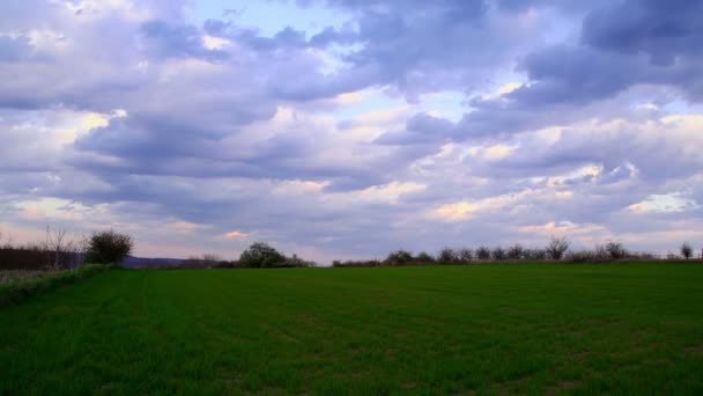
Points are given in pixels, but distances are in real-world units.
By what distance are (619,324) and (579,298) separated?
6.81 m

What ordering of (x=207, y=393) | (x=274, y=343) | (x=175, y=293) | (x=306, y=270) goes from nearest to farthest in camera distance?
(x=207, y=393), (x=274, y=343), (x=175, y=293), (x=306, y=270)

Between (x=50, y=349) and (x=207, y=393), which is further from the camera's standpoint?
(x=50, y=349)

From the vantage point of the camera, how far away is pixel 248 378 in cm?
734

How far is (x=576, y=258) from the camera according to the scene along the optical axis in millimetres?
53844

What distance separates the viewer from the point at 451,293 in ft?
70.9

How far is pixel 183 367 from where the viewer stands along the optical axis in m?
7.82

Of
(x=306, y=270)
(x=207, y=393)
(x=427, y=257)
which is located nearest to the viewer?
(x=207, y=393)

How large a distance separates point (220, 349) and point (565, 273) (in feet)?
104

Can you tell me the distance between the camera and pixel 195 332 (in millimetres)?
11086

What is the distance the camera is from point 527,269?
43844mm

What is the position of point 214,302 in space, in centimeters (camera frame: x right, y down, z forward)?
(-510, 389, 1844)

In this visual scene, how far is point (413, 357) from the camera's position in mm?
8805

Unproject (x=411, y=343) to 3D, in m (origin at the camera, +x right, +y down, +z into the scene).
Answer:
(1.21, 2.95, 10.09)

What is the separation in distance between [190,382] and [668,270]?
37.3 m

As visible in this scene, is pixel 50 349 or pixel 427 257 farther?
pixel 427 257

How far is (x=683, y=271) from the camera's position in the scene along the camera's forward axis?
33094mm

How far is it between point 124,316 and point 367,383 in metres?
9.46

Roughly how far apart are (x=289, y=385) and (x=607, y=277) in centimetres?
2877

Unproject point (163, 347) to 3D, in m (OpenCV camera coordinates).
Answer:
(-3.54, 2.82, 9.34)

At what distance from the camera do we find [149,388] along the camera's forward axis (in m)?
6.83

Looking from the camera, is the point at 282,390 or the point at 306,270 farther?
the point at 306,270

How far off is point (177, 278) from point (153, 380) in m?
33.6
